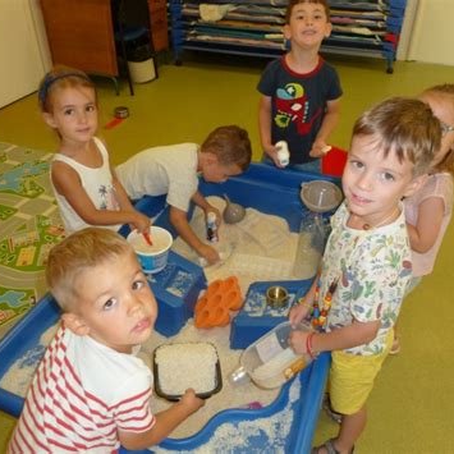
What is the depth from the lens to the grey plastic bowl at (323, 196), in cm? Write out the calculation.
Opposite edges: (299, 196), (342, 196)
Real size across the view ≈ 15.8 cm
Apparent size = 342 − 299 = 43 px
Focal length ≈ 440 px
Distance from the camera = focal length × real size / apparent size = 440 × 15.8 / 43 = 161.7 cm
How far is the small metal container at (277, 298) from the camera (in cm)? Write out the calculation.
Opposite edges: (277, 285), (277, 309)
Real size across the view ≈ 6.9 cm
Apparent size = 309 − 285 = 24 px
Distance from the camera = focal length × real size / apparent size = 440 × 6.9 / 24 = 126.5 cm
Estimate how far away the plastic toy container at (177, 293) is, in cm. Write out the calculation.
Opposite edges: (196, 263), (158, 333)
Real size across the view ≈ 23.6 cm
Apparent size = √((196 − 158)² + (333 − 263)²) = 80 px
Distance from the camera = focal length × real size / apparent size = 440 × 23.6 / 80 = 129.8 cm
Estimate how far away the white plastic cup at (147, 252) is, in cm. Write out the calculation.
Opposite edges: (152, 225), (152, 273)
Real size across the view ≈ 14.7 cm
Apparent size = 273 − 225 = 48 px
Distance from the camera = focal length × real size / apparent size = 440 × 14.7 / 48 = 134.8 cm
